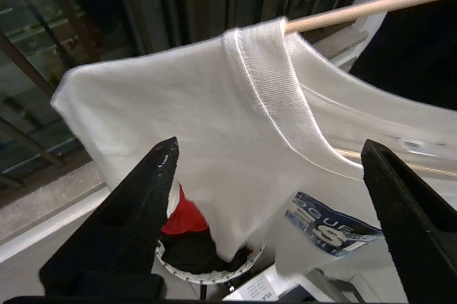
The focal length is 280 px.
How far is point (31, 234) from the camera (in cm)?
102.6
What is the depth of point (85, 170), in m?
1.007
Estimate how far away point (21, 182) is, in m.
0.920
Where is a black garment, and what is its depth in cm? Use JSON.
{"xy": [191, 252], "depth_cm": 82.7}
